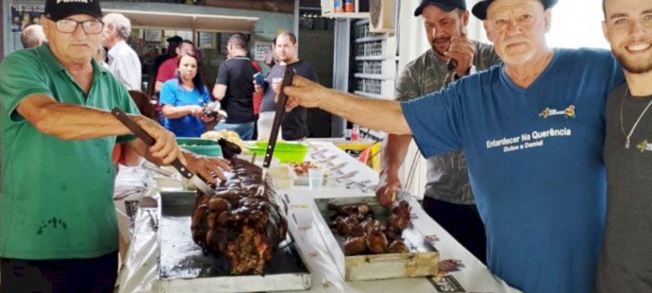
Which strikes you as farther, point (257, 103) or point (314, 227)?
point (257, 103)

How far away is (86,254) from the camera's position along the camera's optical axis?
259 cm

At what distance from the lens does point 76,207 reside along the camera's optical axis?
257 cm

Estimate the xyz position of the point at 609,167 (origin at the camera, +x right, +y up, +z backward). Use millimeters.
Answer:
(915, -69, -2002)

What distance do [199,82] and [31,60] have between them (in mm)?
4830

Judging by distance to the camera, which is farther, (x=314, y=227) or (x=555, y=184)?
(x=314, y=227)

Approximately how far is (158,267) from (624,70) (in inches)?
63.9

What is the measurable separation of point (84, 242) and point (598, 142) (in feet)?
6.50

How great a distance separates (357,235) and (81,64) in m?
1.39

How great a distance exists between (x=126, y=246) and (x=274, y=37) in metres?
8.78

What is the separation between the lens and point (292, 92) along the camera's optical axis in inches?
99.5

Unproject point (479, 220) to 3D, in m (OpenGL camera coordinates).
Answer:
(0.82, -0.39, -3.32)

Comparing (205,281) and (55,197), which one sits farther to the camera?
(55,197)

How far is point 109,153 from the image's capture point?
2767 millimetres

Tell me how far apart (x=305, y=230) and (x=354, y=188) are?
1065 millimetres

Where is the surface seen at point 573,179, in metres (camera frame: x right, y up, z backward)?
(0.83, -0.11, -2.09)

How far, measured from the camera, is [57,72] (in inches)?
103

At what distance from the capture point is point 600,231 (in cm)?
213

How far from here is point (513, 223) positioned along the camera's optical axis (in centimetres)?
217

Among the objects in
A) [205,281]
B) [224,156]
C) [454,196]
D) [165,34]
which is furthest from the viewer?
[165,34]

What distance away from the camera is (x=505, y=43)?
7.43ft

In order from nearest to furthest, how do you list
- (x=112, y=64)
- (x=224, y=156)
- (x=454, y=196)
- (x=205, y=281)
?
(x=205, y=281) < (x=454, y=196) < (x=224, y=156) < (x=112, y=64)

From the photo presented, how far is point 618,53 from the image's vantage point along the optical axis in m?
1.95
